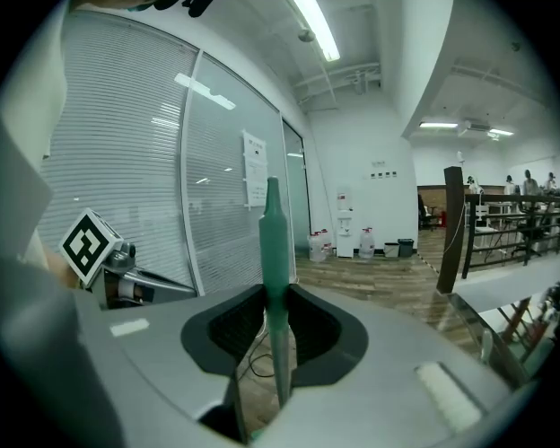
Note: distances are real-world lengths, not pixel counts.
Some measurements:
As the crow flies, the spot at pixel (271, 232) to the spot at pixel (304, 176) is 9 feet.
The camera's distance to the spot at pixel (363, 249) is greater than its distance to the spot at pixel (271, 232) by 7 feet.
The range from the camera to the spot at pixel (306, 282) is 6 feet.
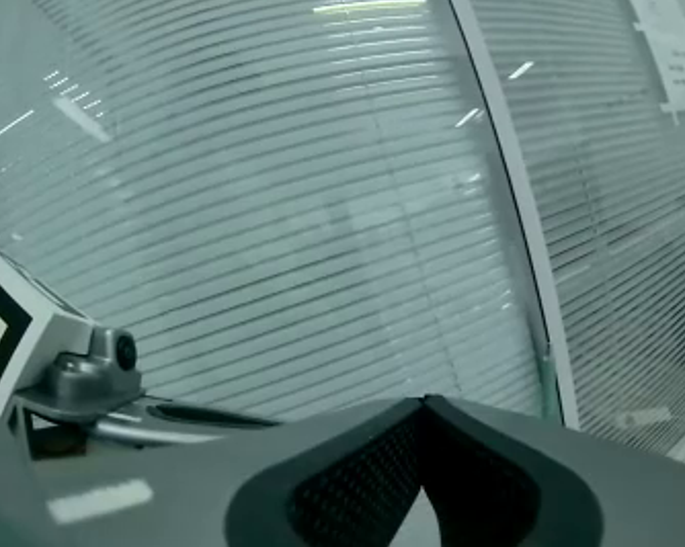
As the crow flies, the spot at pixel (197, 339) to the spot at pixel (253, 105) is 1 foot.
